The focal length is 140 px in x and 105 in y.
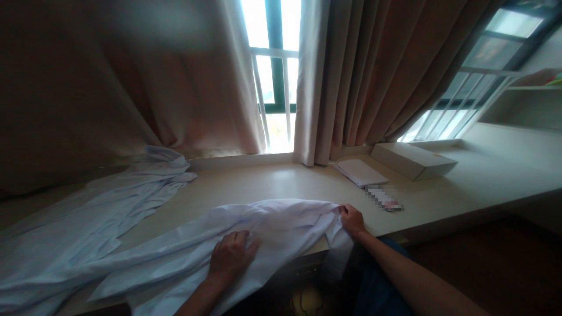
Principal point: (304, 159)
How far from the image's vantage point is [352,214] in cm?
44.9

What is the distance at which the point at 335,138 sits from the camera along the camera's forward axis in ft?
2.453

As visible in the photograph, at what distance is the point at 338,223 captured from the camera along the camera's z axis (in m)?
0.464

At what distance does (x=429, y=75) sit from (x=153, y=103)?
4.239 ft

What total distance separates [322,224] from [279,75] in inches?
33.90

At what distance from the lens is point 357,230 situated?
39.9 centimetres

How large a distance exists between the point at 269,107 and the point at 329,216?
0.768 metres

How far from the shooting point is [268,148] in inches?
34.93

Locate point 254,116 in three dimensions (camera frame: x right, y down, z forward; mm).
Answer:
(-250, -286, 700)

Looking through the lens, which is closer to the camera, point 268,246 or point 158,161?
point 268,246

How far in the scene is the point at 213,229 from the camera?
43.9 centimetres

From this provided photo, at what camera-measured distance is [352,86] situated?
2.121ft

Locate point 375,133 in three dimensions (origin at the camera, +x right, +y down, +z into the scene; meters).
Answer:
(0.458, -0.215, 0.893)

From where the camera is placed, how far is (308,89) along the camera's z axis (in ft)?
1.944

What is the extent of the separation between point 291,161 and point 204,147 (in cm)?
49.2

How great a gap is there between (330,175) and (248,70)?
0.763 m

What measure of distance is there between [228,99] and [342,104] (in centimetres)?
51.1

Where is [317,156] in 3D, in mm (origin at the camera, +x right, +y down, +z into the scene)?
(72, -22, 775)

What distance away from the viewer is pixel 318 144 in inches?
28.85
